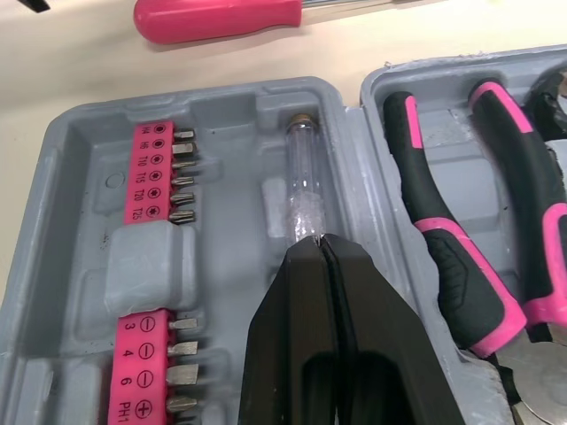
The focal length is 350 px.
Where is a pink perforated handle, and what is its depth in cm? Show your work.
Position in the image: (164, 21)
Endpoints: (135, 22), (299, 22)
Span in the image = 299 - 135 = 164 px
Real span ~ 8.9 cm
Distance from the camera = focal length * real span / span in the image = 350 * 8.9 / 164 = 19.0 cm
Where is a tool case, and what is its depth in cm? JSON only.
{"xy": [59, 313], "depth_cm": 11.9}
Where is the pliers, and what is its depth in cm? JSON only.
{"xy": [487, 320], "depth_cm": 9.9}
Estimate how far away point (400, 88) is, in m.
0.14
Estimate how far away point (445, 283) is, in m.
0.11
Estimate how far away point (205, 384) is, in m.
0.11
